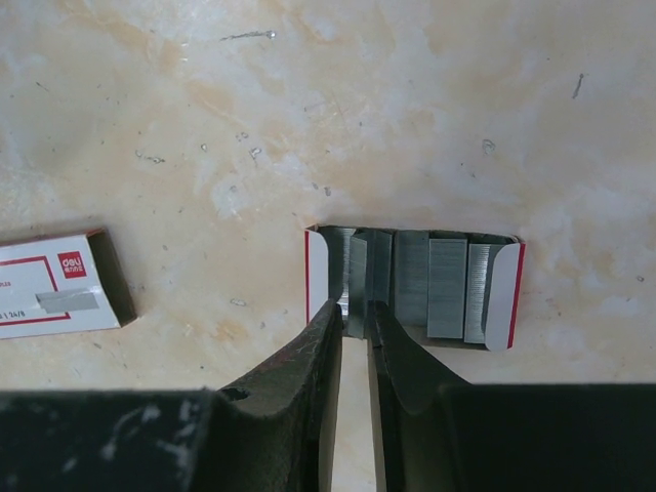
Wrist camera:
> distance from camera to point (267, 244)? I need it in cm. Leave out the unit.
16.7
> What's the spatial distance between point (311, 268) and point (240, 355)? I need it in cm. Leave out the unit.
5.6
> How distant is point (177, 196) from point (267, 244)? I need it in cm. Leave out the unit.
3.8
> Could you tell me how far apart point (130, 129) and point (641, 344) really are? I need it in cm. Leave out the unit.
19.7
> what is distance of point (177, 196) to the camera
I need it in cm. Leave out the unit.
16.9
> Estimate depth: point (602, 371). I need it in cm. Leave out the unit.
15.1
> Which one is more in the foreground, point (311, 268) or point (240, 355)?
point (311, 268)
